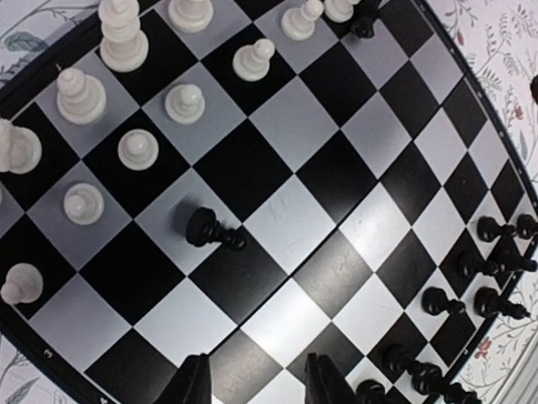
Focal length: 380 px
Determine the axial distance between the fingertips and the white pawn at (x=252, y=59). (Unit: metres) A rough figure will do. 0.09
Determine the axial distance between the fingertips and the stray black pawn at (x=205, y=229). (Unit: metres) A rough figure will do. 0.06
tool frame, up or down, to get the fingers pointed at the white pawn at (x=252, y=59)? up
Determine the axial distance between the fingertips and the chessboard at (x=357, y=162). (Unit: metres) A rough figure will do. 0.10
